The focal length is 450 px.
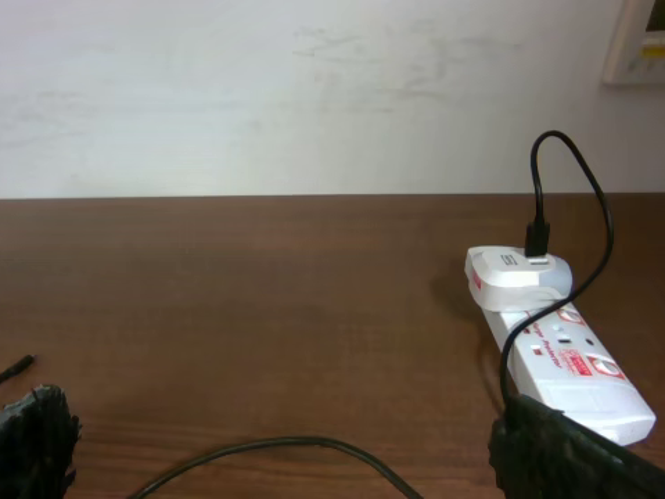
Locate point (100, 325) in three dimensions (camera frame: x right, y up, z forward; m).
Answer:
(-0.206, -0.067, 0.379)

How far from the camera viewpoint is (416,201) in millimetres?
610

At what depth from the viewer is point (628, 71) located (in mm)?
553

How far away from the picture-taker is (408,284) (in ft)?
1.451

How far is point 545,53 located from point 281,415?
0.506 m

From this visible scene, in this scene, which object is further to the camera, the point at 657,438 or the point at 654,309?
the point at 654,309

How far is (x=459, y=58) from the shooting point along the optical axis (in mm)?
548

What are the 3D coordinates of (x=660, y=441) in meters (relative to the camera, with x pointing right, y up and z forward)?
(0.200, -0.118, 0.296)

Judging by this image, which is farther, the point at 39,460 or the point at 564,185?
the point at 564,185

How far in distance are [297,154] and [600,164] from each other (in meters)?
0.396

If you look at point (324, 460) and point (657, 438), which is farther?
point (657, 438)

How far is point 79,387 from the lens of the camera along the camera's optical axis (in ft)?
1.035

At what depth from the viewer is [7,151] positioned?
1.909 feet

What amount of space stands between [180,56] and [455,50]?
329 millimetres

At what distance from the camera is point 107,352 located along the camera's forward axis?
348 mm

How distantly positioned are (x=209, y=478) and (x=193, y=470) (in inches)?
0.50

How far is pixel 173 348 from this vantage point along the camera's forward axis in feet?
1.166

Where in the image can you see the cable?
[265,442]

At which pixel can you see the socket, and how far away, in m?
(570, 368), 0.311 m
